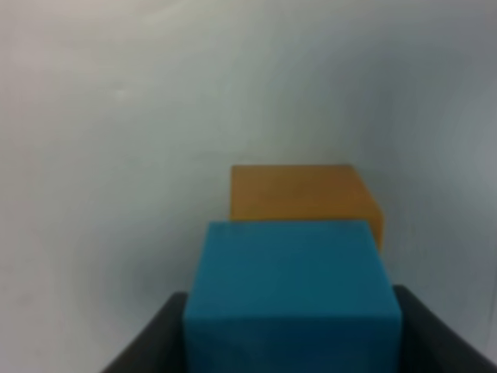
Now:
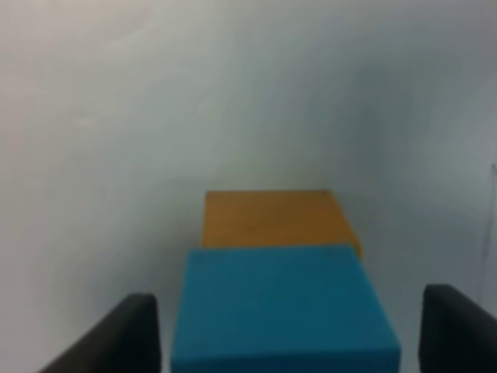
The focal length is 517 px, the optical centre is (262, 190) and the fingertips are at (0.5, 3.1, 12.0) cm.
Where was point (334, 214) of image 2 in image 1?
[357, 187]
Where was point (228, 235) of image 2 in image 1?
[256, 207]
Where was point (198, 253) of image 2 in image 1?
[219, 225]
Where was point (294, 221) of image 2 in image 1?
[318, 194]
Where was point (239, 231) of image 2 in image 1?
[266, 203]
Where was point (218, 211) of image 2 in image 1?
[243, 185]
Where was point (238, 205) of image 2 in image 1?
[263, 179]
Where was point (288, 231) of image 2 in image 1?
[313, 203]
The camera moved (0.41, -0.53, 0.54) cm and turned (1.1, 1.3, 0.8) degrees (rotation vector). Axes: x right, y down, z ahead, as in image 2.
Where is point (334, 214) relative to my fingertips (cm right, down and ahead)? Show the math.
Match in image 1: (357, 187)
Lens distortion: small
Without the rotation = (357, 187) rotated by (-1.1, -1.3, -0.8) degrees = (345, 196)
Shift in y = 196 - 214 = -18 px
Pixels from centre = 196 - 190 = 6 px
Depth = (focal length · move down - pixels from centre · move ahead) / shift = (517 · (-0.53) - 6 · 0.54) / (-18) = (-274.01 - 3.24) / (-18) = -277.25 / (-18) = 15.4 cm
Right of the camera = (x - centre x) · depth / focal length = (334 - 262) · 15.4 / 517 = 2.1 cm
Down from the camera = (y - centre y) · depth / focal length = (214 - 190) · 15.4 / 517 = 0.7 cm
Offset = (right, down, depth) - fingertips = (2.1, 0.7, 15.4) - (0.5, 3.1, 12.0) = (1.6, -2.4, 3.4) cm
Between the fingers? no
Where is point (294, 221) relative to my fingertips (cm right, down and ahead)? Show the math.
Match in image 1: (318, 194)
Lens distortion: small
Without the rotation = (318, 194) rotated by (-1.1, -1.3, -0.8) degrees = (306, 203)
Shift in y = 203 - 221 = -18 px
Pixels from centre = 203 - 190 = 13 px
Depth = (focal length · move down - pixels from centre · move ahead) / shift = (517 · (-0.53) - 13 · 0.54) / (-18) = (-274.01 - 7.02) / (-18) = -281.03 / (-18) = 15.6 cm
Right of the camera = (x - centre x) · depth / focal length = (294 - 262) · 15.6 / 517 = 1.0 cm
Down from the camera = (y - centre y) · depth / focal length = (221 - 190) · 15.6 / 517 = 0.9 cm
Offset = (right, down, depth) - fingertips = (1.0, 0.9, 15.6) - (0.5, 3.1, 12.0) = (0.5, -2.2, 3.6) cm
Between the fingers? no
